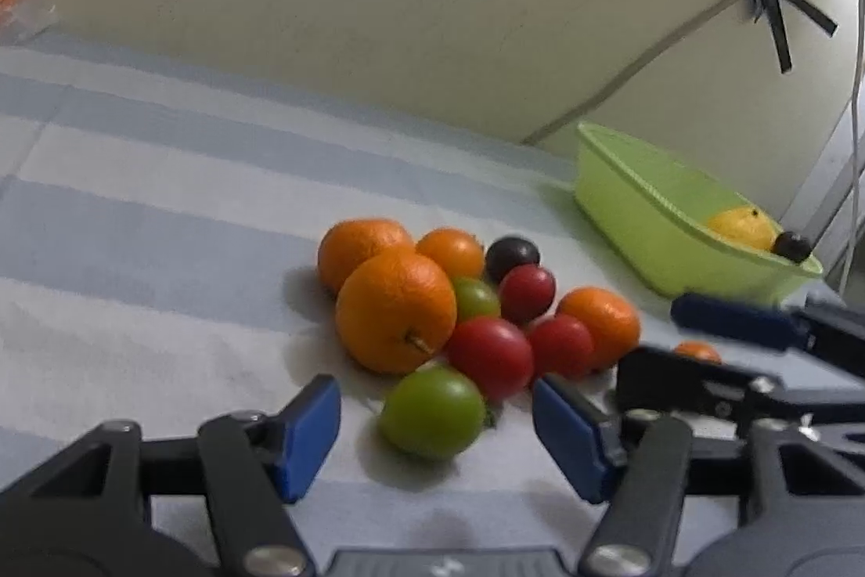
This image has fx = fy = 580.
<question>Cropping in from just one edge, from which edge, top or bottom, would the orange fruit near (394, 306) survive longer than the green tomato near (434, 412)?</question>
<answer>bottom</answer>
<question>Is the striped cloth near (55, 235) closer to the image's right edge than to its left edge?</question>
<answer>no</answer>
